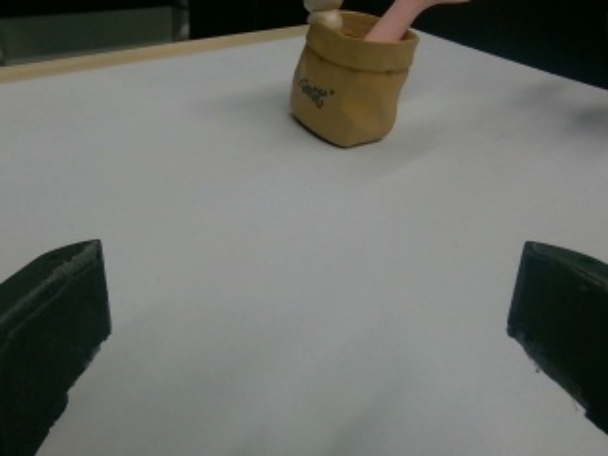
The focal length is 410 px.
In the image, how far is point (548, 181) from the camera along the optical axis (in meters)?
0.33

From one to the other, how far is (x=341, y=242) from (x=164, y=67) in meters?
0.27

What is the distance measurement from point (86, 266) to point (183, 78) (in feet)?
1.11

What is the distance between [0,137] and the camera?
252mm

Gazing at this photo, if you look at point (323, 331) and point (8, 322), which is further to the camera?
point (323, 331)

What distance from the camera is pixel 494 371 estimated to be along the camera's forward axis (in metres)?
0.18

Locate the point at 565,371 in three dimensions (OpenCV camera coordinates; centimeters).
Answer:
(4.5, 2.5, 7.5)

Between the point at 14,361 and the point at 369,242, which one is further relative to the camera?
the point at 369,242

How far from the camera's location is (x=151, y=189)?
23.7 centimetres

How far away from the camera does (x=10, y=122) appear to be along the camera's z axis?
10.51 inches

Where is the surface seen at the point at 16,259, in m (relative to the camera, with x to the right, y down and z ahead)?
(-0.133, 0.015, 0.179)

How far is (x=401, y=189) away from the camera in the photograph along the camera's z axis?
0.931 feet

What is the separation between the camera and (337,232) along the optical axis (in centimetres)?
23.5

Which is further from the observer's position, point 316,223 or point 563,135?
point 563,135

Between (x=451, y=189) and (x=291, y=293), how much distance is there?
15.9 cm

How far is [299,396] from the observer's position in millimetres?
156

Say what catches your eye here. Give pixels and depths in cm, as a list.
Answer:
- pouch [352, 78]: 27.9 cm

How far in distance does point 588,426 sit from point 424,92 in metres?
0.35
